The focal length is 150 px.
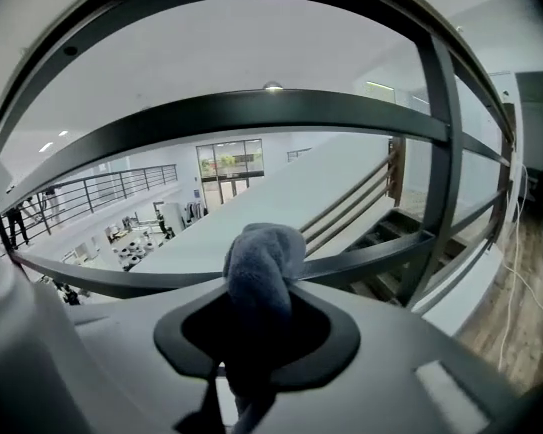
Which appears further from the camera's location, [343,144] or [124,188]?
[124,188]

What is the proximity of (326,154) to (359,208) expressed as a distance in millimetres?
813

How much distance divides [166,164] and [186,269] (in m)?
6.45

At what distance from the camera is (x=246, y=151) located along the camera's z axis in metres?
7.18

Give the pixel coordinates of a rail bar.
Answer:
(238, 112)

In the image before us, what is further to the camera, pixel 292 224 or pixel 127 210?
pixel 127 210

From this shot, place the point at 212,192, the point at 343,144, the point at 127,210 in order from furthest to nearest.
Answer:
1. the point at 212,192
2. the point at 127,210
3. the point at 343,144

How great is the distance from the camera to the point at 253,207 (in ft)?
5.49

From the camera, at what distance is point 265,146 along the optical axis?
7.07 meters

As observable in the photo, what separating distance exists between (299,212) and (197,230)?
1.25m

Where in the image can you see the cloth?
(260, 266)

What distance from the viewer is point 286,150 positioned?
7210 mm

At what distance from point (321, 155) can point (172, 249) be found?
2204 millimetres

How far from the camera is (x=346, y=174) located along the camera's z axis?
1644mm

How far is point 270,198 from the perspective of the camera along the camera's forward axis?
165.8 centimetres

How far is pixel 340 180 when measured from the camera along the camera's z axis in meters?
1.66

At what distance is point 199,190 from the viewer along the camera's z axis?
7.28 metres

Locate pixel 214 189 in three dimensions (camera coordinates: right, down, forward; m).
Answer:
(-3.067, -1.460, 7.603)

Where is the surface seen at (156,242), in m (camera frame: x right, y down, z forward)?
(-4.336, 1.061, 4.790)
